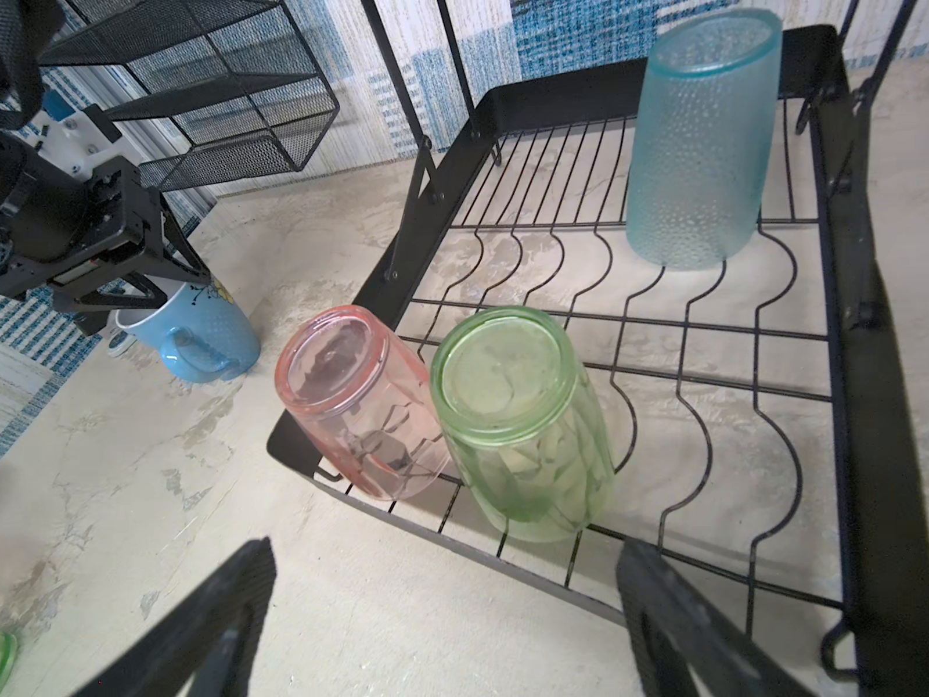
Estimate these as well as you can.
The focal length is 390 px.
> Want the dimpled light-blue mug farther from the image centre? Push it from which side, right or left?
right
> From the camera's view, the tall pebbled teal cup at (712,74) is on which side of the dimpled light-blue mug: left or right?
right
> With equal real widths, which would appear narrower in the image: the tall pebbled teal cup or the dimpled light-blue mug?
the dimpled light-blue mug
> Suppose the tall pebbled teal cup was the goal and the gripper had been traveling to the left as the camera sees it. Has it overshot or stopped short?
overshot
